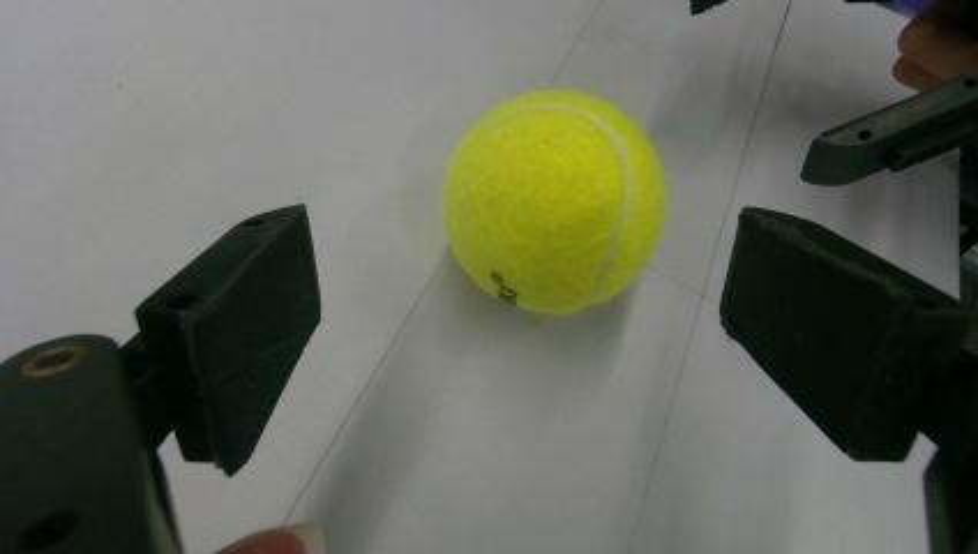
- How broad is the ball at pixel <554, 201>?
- 6.2 centimetres
